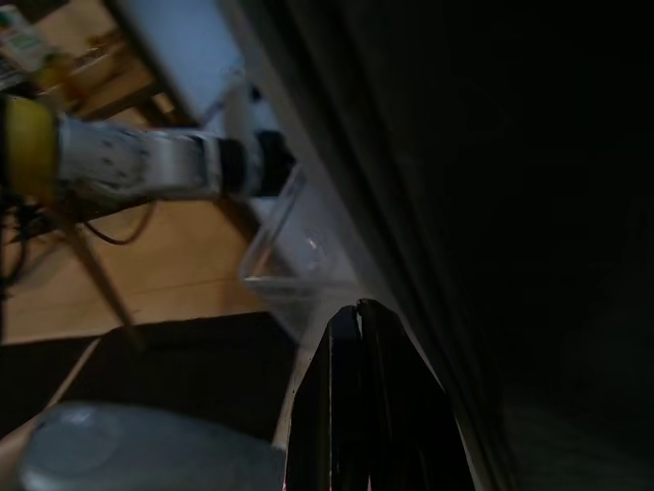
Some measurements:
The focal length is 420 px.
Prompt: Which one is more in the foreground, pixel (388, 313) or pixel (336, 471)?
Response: Pretty sure it's pixel (336, 471).

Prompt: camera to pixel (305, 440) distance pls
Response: Its depth is about 6.8cm.

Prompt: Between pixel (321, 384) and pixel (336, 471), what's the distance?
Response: It comes to 1.6cm.

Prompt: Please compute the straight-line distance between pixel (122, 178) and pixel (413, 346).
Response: Somewhere around 28.9cm.

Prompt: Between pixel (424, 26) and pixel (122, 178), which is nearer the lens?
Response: Closer: pixel (424, 26)

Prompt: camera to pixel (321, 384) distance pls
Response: Somewhere near 7.6cm.

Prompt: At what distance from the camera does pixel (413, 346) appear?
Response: Looks like 8.8cm.

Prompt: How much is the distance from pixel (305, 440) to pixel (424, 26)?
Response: Just about 9.4cm.

